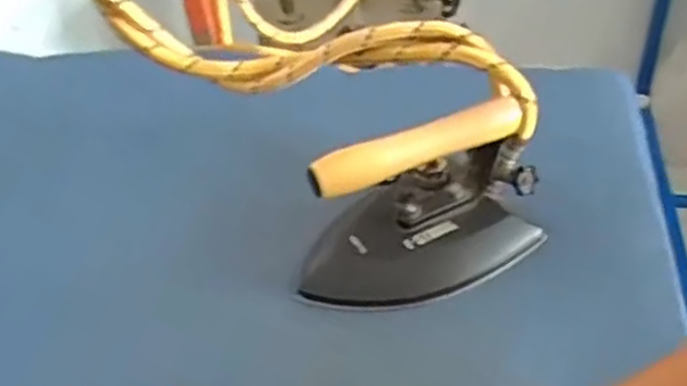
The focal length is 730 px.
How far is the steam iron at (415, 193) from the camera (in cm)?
56.6
